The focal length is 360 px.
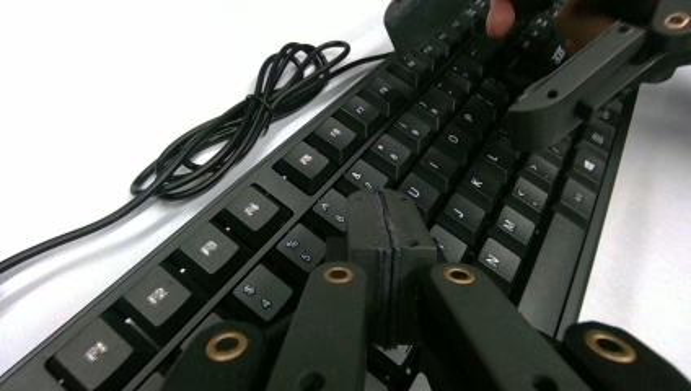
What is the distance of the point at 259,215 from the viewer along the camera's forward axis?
0.391 ft

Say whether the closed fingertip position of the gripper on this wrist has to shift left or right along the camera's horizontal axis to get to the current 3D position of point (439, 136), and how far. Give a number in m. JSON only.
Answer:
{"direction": "right", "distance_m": 0.033}

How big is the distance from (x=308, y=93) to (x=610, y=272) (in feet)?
0.537

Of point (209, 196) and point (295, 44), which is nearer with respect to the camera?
point (209, 196)

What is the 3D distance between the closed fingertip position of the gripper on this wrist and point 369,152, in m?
0.041

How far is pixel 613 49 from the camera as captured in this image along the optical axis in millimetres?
100

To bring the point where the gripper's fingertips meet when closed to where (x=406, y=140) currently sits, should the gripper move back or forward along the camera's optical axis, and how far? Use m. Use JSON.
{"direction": "forward", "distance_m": 0.040}

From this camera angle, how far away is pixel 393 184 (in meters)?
0.142

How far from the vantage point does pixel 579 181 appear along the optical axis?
0.160 m

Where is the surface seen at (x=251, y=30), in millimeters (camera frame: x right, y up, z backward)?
(-56, 100, -212)

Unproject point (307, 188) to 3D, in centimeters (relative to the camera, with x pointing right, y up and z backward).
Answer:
(-1.4, 0.3, -13.2)

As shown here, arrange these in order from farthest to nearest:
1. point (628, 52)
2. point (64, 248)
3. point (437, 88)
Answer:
point (437, 88), point (64, 248), point (628, 52)

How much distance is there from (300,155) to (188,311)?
0.066 metres

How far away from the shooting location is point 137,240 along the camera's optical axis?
5.10 inches

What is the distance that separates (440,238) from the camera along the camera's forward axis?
0.129 m

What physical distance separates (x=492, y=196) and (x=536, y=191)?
23 mm

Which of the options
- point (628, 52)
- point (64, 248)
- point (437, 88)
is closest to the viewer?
point (628, 52)

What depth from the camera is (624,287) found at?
153 millimetres

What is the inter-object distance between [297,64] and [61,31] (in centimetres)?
12.4

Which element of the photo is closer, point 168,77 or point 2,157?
point 2,157

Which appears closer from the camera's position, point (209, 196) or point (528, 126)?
point (528, 126)

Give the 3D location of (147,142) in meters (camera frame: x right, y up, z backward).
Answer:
(-0.087, 0.023, -0.154)

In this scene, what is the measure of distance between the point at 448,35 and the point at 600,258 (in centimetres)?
14.1

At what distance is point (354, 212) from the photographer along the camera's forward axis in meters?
0.088

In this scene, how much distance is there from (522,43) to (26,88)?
10.38 inches

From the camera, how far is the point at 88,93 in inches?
6.43

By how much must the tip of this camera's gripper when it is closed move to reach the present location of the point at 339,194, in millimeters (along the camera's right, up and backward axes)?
(-12, 8, -17)
